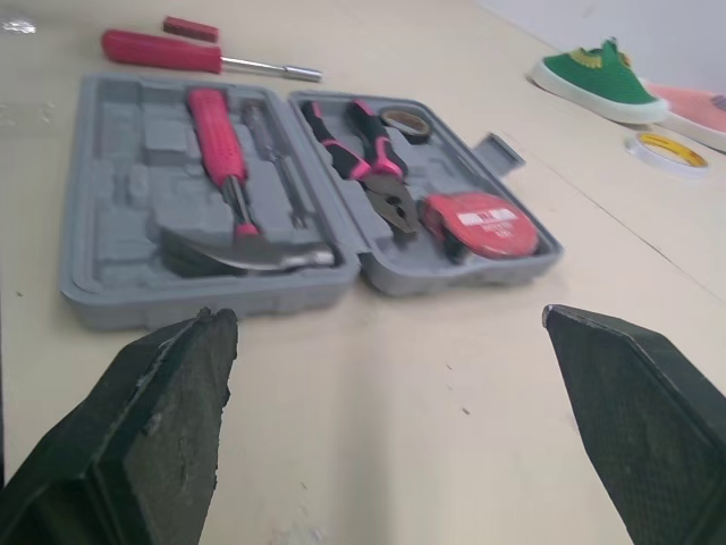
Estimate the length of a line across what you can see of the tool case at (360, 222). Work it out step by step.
Physical size ~ 24.8 cm
Edge pixels: (67, 198), (555, 239)
Size in pixels = sqrt((555 - 67)**2 + (239 - 198)**2) = 490 px
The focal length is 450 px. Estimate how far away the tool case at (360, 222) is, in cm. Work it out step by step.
Distance from the camera = focal length * physical size / size in pixels = 450 * 24.8 / 490 = 22.8 cm
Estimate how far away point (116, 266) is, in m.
0.18
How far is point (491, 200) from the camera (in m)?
0.27
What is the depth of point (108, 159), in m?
0.23
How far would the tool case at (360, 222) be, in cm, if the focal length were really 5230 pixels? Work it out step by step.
Distance from the camera = focal length * physical size / size in pixels = 5230 * 24.8 / 490 = 264.7 cm
